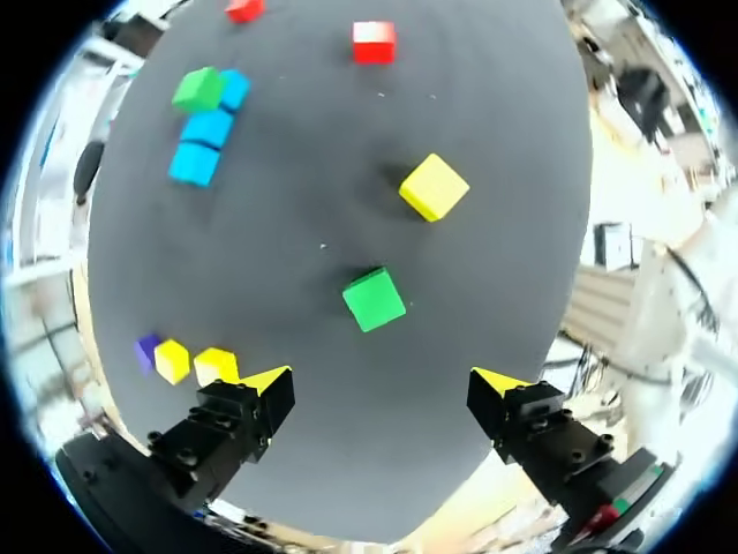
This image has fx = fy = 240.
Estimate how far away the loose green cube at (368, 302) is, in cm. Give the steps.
Physical span ~ 3.1 cm
Opposite edges: (351, 311), (396, 289)
Apparent span = sqrt((396 - 351)**2 + (311 - 289)**2) = 50 px
Depth = focal length * physical span / apparent span = 240 * 3.1 / 50 = 14.9 cm
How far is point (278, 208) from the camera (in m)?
0.166
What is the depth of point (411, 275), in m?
0.175
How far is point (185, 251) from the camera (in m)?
0.171
